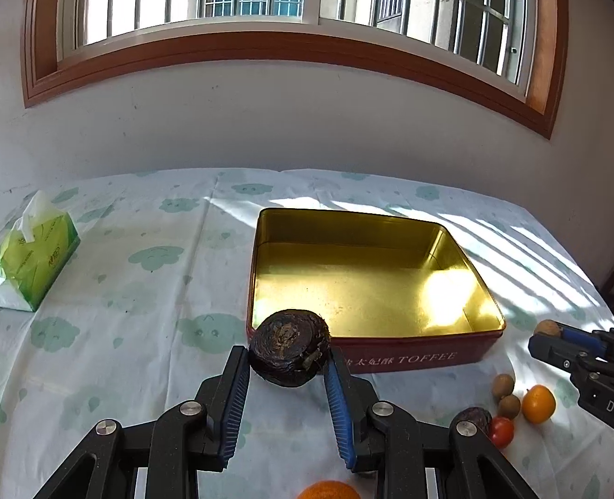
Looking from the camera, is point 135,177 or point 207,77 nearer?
point 135,177

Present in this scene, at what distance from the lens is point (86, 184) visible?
1.489ft

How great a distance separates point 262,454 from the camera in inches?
6.22

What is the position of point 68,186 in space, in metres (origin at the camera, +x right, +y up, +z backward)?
(-0.509, 0.156, -0.450)

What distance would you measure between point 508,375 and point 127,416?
1.107 ft

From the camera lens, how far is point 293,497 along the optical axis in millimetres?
135

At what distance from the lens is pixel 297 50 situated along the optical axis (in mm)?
501

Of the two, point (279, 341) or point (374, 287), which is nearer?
point (279, 341)

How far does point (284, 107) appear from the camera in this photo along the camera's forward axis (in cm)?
58.3

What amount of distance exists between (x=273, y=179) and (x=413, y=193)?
10.73 inches

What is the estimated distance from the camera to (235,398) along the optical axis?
8.3 cm

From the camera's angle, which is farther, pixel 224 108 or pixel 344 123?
pixel 344 123

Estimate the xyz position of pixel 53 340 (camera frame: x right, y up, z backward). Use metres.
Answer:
(-0.252, -0.084, -0.190)

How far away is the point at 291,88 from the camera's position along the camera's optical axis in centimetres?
55.8

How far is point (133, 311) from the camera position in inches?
9.41

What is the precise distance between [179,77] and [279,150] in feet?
0.965

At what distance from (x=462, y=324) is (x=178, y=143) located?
2.162 feet

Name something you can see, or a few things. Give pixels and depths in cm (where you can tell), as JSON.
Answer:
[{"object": "green tissue box", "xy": [32, 258]}, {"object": "red toffee tin", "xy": [400, 360], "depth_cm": 21.2}, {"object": "dark wrinkled fruit", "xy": [290, 347], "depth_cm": 10.8}]
